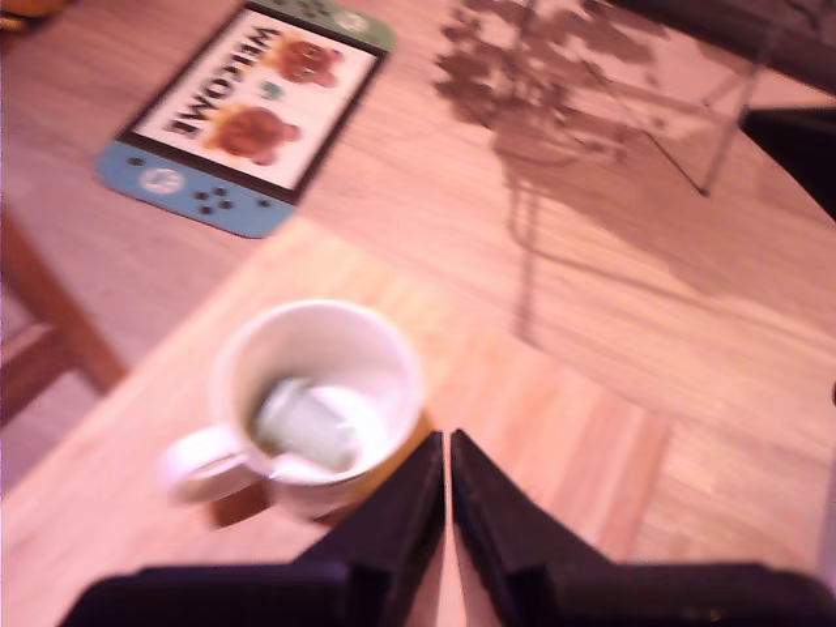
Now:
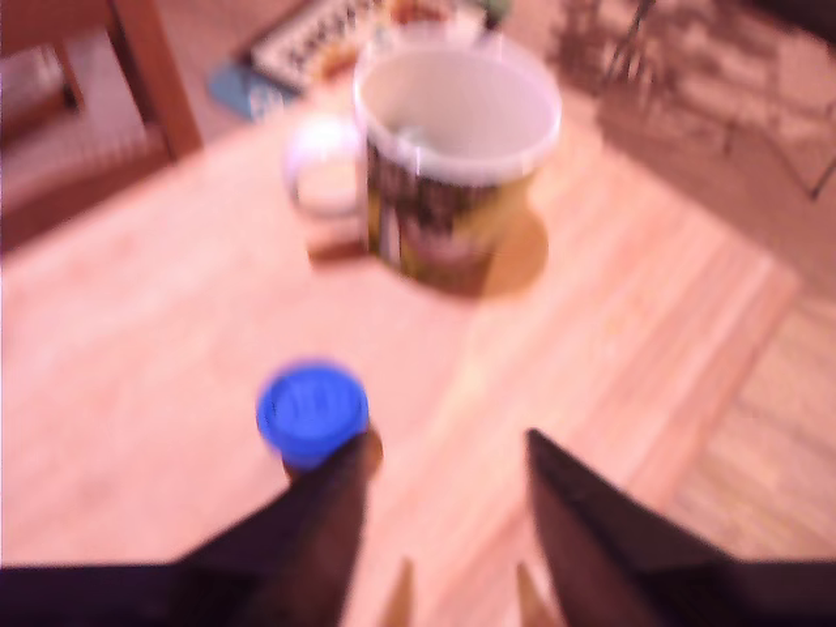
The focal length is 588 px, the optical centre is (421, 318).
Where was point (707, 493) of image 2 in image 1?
[648, 501]
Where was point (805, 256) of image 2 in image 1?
[703, 252]
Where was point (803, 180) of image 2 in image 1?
[693, 178]
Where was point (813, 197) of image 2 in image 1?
[704, 194]
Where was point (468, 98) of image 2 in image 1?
[337, 344]
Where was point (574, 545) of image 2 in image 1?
on the gripper
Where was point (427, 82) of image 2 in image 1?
[295, 340]
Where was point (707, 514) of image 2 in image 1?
[651, 522]
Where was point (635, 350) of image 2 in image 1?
hidden
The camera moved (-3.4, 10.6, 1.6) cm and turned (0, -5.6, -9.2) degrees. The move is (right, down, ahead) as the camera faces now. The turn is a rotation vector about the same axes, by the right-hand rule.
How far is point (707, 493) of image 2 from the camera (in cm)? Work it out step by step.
Same point in image 1: (648, 501)
Lens distortion: small
Corrected for the turn = (648, 501) rotated by (0, 5.6, 9.2) degrees = (682, 549)
Parallax in y = 549 - 493 = 56 px
Pixels from centre = 549 - 318 = 231 px
Depth = (focal length * move down - pixels from centre * move ahead) / parallax = (588 * 10.6 - 231 * 1.6) / 56 = (6232.8 - 369.6) / 56 = 5863.2 / 56 = 104.7 cm
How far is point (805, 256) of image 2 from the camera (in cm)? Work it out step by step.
Same point in image 1: (703, 252)
Lens distortion: small
Corrected for the turn = (703, 252) rotated by (0, 5.6, 9.2) degrees = (785, 302)
Parallax in y = 302 - 256 = 46 px
Pixels from centre = 302 - 318 = -16 px
Depth = (focal length * move down - pixels from centre * move ahead) / parallax = (588 * 10.6 - (-16) * 1.6) / 46 = (6232.8 - (-25.6)) / 46 = 6258.4 / 46 = 136.1 cm
